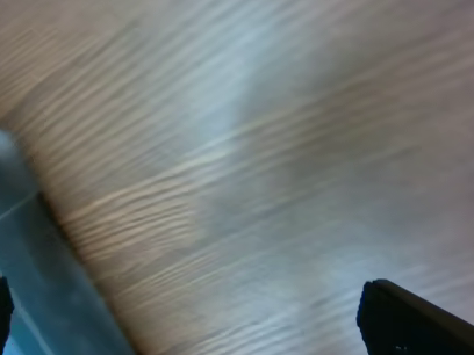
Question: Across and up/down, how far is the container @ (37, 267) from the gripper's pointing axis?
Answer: The gripper should go 12.7 cm to the left and 14.4 cm down.

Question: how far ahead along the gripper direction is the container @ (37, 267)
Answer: Approx. 18.1 cm.

